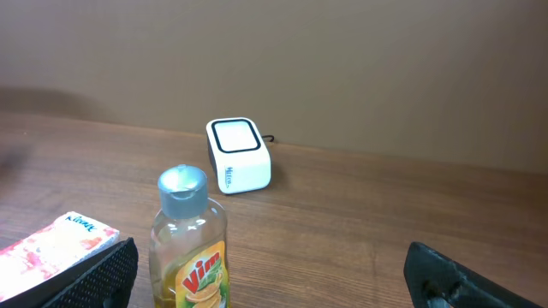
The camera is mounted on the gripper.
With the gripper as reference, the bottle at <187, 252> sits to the left.
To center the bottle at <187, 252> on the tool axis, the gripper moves 0.057 m left and 0.068 m down.
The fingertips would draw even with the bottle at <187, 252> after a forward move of 0.071 m.
